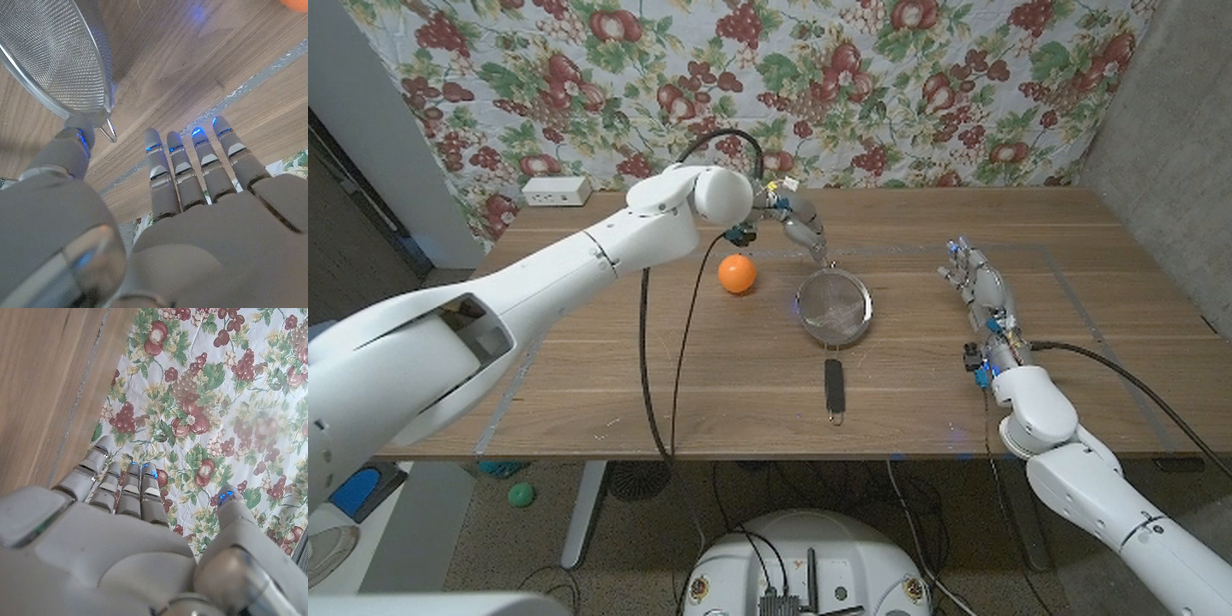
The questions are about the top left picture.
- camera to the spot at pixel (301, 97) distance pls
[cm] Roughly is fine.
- About 26cm.
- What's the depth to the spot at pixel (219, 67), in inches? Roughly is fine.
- It's about 9in away.
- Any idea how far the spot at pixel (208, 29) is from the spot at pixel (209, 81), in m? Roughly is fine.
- It comes to 0.06m.
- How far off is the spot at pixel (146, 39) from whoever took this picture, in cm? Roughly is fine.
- The camera is 21cm from the spot at pixel (146, 39).
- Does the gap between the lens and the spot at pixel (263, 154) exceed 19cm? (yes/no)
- yes
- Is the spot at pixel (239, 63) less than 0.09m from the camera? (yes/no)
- no
